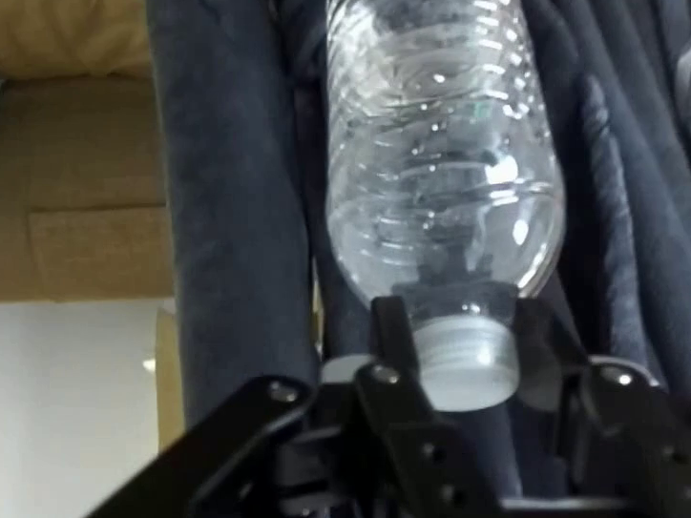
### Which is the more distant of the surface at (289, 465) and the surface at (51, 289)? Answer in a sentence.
Seen from the camera, of the surface at (289, 465) and the surface at (51, 289) the further one is the surface at (51, 289).

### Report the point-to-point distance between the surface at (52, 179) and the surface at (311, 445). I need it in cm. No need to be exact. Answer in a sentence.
Taking depth into account, the surface at (52, 179) and the surface at (311, 445) are 111 cm apart.

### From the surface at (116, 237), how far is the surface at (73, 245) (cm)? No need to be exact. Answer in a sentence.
distance from the surface at (116, 237) to the surface at (73, 245) is roughly 7 cm

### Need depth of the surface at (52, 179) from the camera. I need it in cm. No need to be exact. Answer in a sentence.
In this image, the depth of the surface at (52, 179) is roughly 111 cm.

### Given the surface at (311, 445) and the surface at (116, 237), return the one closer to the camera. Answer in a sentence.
Of the surface at (116, 237) and the surface at (311, 445), the one nearer the lens is the surface at (311, 445).

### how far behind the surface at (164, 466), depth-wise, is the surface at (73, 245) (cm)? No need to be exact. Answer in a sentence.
Along the optical axis, the surface at (73, 245) lies beyond the surface at (164, 466) by 100 cm.

